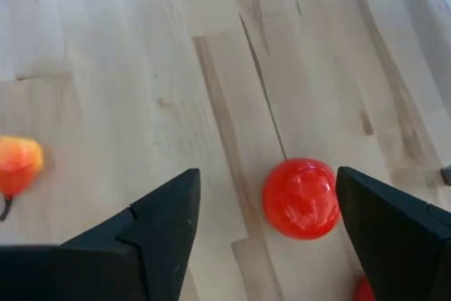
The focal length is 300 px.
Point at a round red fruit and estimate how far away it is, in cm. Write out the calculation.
Location: (301, 198)
Edge pixels: (300, 158), (300, 239)
Apparent size = 239 − 158 = 81 px
Physical size ≈ 5.1 cm
Depth = focal length × physical size ÷ apparent size = 300 × 5.1 ÷ 81 = 18.9 cm
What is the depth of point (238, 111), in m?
0.230
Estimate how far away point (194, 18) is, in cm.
23.8
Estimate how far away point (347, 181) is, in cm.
9.8
